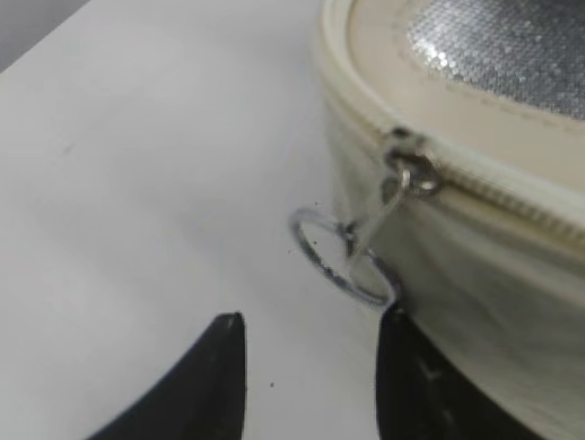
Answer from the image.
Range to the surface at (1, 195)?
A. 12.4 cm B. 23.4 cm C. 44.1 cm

B.

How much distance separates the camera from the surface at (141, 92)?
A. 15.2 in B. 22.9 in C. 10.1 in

C.

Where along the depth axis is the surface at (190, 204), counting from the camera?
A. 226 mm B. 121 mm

A.

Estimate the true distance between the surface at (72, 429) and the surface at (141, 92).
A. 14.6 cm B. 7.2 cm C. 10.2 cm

A.

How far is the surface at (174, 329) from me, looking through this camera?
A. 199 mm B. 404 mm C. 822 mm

A.

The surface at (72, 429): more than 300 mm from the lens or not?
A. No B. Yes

A.

